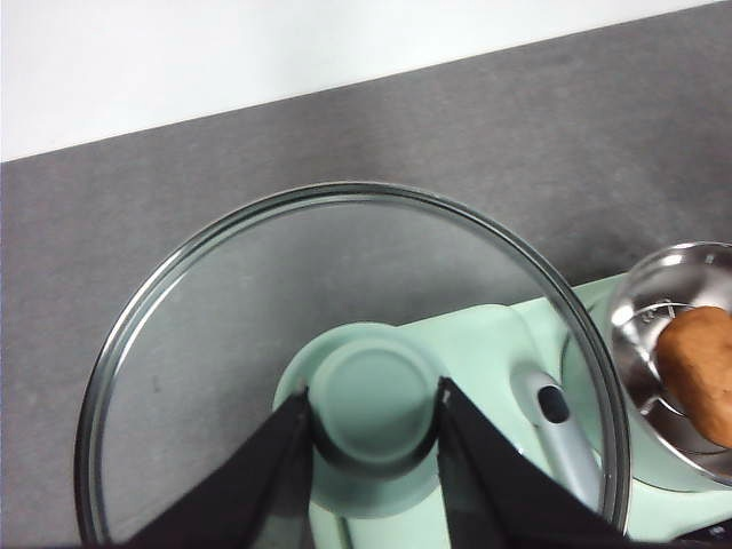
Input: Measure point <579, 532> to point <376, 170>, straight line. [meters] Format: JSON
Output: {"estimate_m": 0.503}
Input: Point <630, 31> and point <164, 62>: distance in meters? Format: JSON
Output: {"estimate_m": 0.536}
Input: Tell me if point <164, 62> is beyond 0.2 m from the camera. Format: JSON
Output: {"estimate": true}
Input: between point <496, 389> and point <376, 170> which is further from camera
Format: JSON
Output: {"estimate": "point <376, 170>"}
